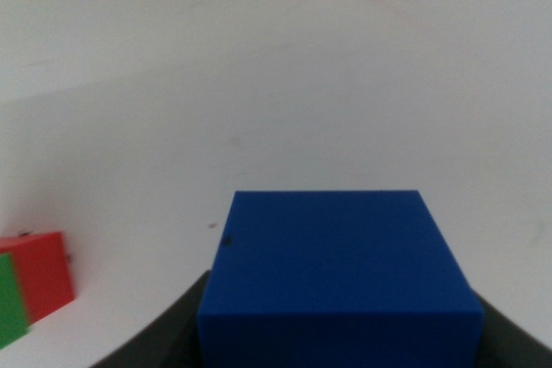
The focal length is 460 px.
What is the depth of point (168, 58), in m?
0.290
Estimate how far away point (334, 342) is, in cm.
9.4
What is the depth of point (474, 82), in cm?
28.0
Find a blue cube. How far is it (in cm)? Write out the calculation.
Location: (334, 268)
Opposite edges: (209, 279), (465, 279)
Apparent size = 465 - 209 = 256 px
True size: about 5.8 cm
Depth = focal length * true size / apparent size = 460 * 5.8 / 256 = 10.4 cm
